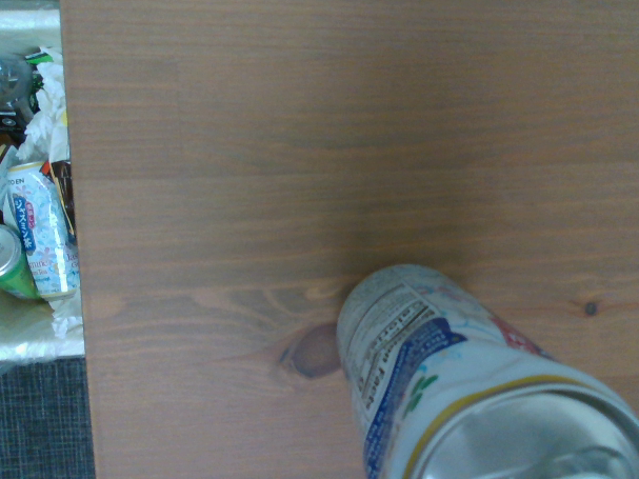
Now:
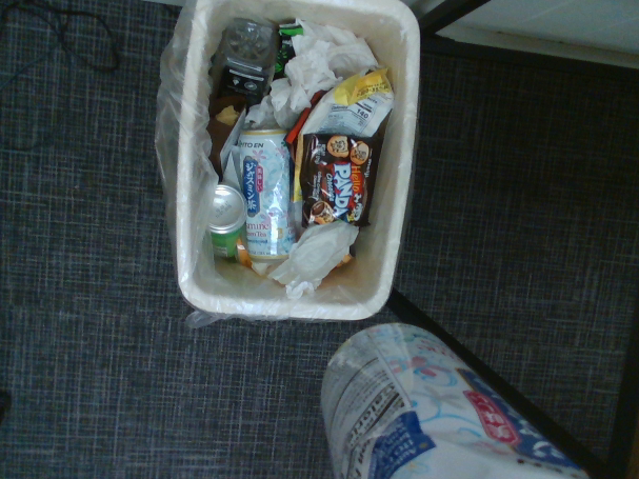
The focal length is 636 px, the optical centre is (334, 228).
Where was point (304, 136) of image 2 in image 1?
[53, 164]
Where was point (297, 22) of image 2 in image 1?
[42, 50]
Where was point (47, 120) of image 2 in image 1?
out of view
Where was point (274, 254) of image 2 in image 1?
[61, 290]
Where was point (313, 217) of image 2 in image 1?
hidden
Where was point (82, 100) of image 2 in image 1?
out of view
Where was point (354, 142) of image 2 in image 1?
hidden
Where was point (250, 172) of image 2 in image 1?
[20, 209]
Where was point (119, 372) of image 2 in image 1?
[14, 423]
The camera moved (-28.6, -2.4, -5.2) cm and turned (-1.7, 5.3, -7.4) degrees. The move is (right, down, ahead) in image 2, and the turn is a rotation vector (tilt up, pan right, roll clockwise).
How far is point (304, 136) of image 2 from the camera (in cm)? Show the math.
Match in image 1: (53, 164)
Lens distortion: small
Corrected for the turn = (53, 164) rotated by (1.7, -5.3, 7.4) degrees = (-9, 100)
Disparity in x = -9 - 304 = -313 px
Pixels from centre = -9 - 334 = -343 px
Depth = (focal length × move right - pixels from centre × move ahead) / disparity = (636 × (-28.6) - (-343) × (-5.2)) / (-313) = (-18189.6 - 1783.6) / (-313) = -19973.2 / (-313) = 63.8 cm
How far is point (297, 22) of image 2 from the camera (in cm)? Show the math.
Match in image 1: (42, 50)
Lens distortion: small
Corrected for the turn = (42, 50) rotated by (1.7, -5.3, 7.4) degrees = (-7, -22)
Disparity in x = -7 - 297 = -304 px
Pixels from centre = -7 - 334 = -341 px
Depth = (focal length × move right - pixels from centre × move ahead) / disparity = (636 × (-28.6) - (-341) × (-5.2)) / (-304) = (-18189.6 - 1773.2) / (-304) = -19962.8 / (-304) = 65.7 cm
